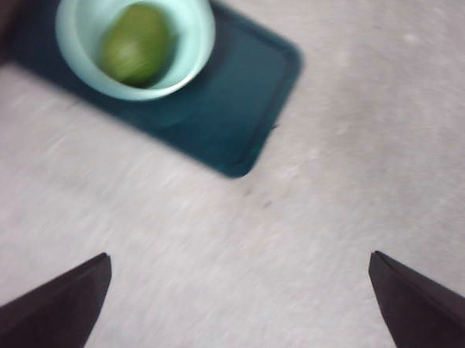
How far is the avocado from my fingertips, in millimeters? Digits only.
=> 256
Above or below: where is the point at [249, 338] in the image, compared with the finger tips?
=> below
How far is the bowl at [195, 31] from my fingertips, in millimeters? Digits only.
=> 267
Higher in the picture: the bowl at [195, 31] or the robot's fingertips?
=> the bowl at [195, 31]
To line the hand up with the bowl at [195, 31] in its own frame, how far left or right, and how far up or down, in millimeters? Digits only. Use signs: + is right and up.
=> (-41, 81)
